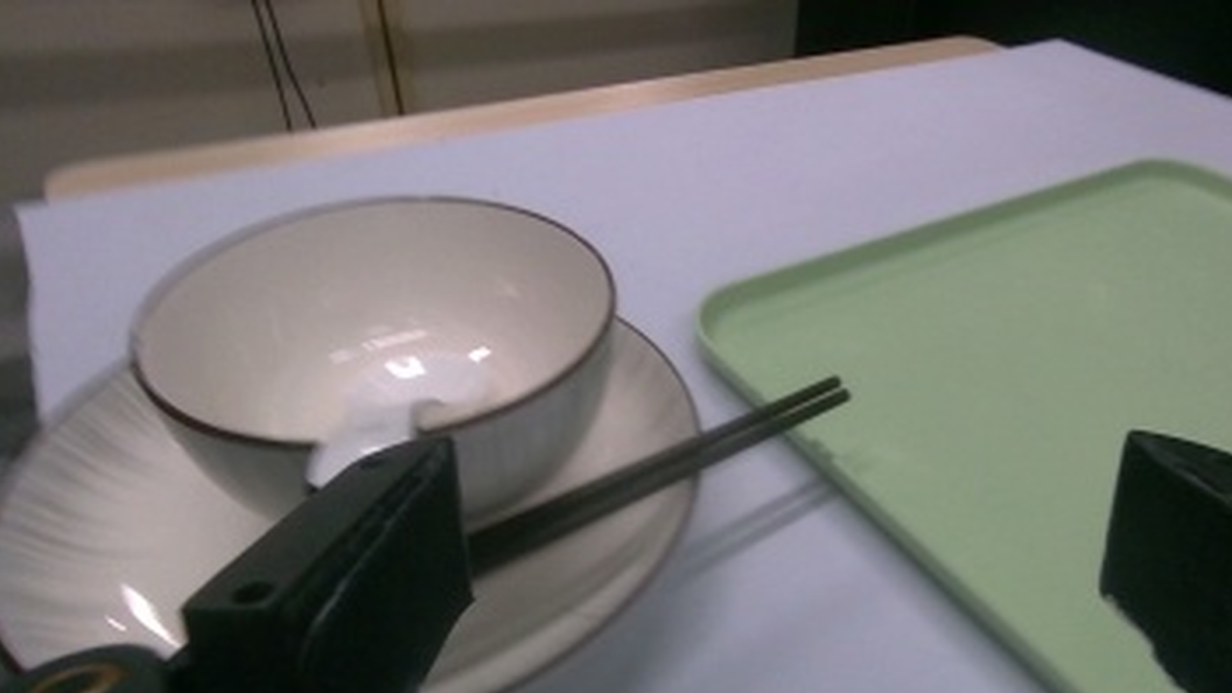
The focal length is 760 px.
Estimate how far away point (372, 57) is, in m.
1.431
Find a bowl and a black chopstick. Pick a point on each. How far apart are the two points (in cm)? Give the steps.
Bowl: pixel (390, 320), depth: about 23.9 cm
Black chopstick: pixel (530, 530), depth: about 18.9 cm
Gap in the image plane: about 8.1 cm
Depth gap = 23.9 - 18.9 = 5.0 cm
Distance = sqrt(gap in the image plane^2 + depth gap^2) = sqrt(8.1^2 + 5.0^2) = 9.5 cm
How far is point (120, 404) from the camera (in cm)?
22.8
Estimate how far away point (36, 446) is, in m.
0.205
